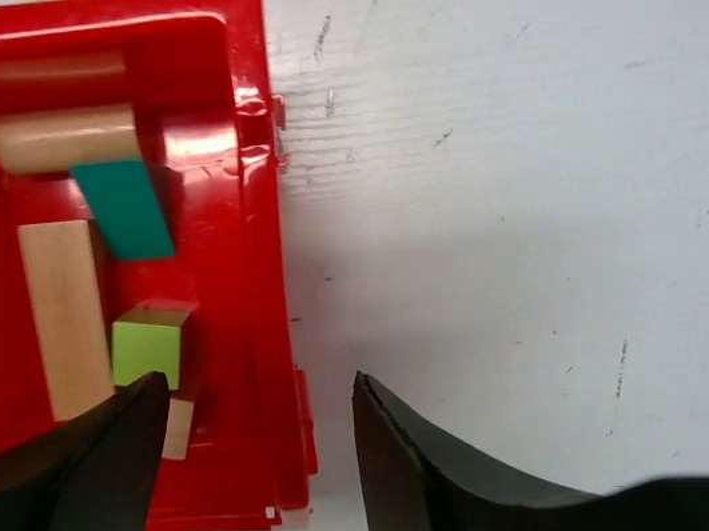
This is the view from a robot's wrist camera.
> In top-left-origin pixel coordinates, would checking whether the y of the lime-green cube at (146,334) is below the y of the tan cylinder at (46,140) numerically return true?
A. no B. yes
A
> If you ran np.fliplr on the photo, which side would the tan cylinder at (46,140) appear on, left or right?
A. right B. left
A
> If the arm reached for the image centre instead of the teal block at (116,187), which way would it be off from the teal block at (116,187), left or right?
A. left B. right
B
